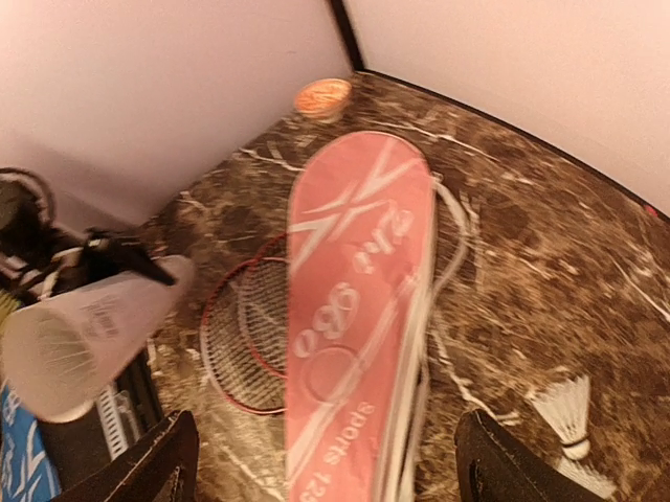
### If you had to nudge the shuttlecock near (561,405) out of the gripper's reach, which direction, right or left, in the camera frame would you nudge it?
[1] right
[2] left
1

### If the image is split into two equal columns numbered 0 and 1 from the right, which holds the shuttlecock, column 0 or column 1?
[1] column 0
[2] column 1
1

